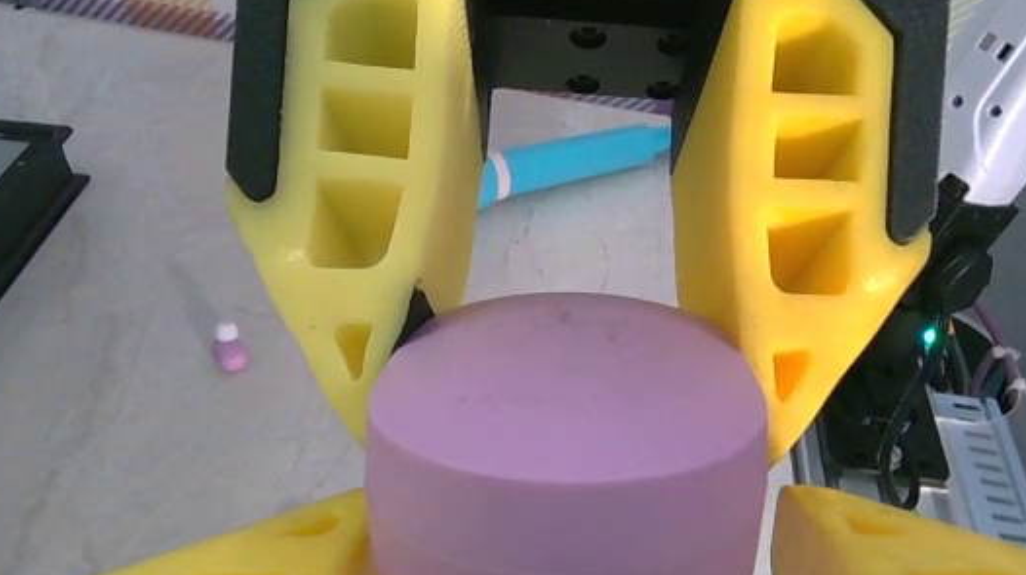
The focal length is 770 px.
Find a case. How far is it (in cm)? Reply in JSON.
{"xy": [568, 521], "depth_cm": 6.1}
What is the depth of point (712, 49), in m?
0.11
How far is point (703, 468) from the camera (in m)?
0.07
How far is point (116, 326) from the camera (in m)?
0.43
